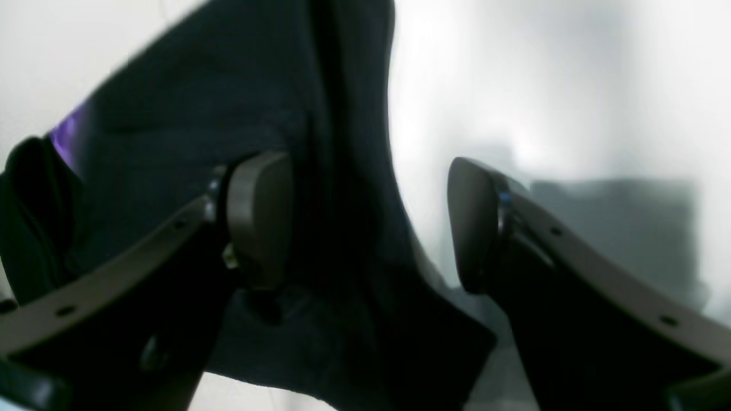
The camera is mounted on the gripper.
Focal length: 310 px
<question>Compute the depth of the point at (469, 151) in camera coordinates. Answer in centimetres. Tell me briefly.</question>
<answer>Roughly 12.9 centimetres from the viewpoint.</answer>
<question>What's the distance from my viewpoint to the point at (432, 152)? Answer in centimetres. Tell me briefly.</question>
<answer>13.2 centimetres or so.</answer>
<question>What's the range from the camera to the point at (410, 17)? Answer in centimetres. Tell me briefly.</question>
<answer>About 12.7 centimetres.</answer>
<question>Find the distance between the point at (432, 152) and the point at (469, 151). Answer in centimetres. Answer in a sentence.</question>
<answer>It comes to 1.5 centimetres.</answer>
